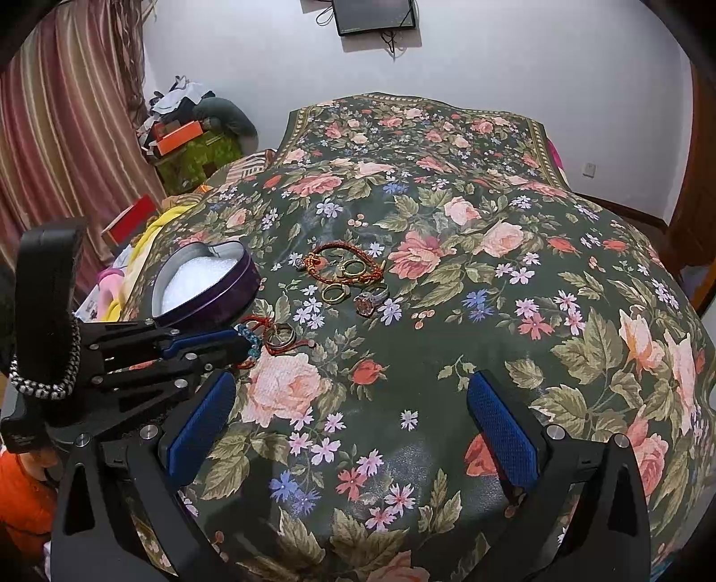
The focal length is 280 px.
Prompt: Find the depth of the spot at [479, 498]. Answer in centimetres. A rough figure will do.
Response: 7 centimetres

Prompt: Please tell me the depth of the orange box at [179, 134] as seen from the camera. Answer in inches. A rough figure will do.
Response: 46 inches

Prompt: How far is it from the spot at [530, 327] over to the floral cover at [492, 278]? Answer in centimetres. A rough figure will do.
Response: 5 centimetres

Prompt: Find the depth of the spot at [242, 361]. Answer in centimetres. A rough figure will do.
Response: 18 centimetres

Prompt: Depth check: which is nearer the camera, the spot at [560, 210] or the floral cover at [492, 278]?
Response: the floral cover at [492, 278]

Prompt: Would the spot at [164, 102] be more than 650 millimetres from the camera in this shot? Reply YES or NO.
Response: YES

